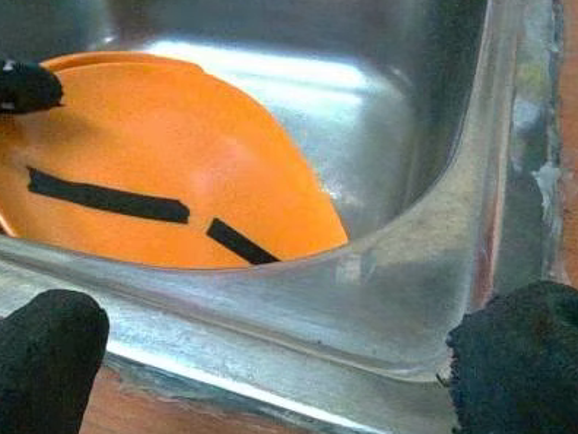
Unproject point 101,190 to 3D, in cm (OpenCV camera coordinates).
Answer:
(-10.5, -1.5, 32.3)

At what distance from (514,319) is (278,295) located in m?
0.086

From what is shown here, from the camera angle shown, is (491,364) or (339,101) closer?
(491,364)

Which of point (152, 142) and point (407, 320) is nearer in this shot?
point (407, 320)

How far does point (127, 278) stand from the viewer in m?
0.171

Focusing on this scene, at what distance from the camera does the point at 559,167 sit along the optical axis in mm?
217

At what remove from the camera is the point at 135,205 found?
0.327 m

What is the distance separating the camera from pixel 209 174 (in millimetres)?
366

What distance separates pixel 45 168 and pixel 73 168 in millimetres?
17

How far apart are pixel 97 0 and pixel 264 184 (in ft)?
0.855

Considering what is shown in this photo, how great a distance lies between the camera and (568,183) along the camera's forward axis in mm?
217

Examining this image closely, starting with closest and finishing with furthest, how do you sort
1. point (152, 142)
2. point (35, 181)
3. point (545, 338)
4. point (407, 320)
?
1. point (545, 338)
2. point (407, 320)
3. point (35, 181)
4. point (152, 142)

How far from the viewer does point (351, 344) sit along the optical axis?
157 mm

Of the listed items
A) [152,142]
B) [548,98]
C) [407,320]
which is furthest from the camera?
[152,142]

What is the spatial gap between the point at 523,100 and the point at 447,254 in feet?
0.320

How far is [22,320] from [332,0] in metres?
0.443

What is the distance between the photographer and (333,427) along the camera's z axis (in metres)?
0.139

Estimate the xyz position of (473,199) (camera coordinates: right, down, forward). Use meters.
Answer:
(0.060, -0.005, 0.200)

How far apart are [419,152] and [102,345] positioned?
1.141ft

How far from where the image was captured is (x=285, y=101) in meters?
0.497

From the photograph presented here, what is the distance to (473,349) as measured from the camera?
9.5 cm

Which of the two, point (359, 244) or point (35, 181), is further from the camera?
point (35, 181)

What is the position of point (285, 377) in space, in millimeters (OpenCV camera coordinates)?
(-1, 40, 146)
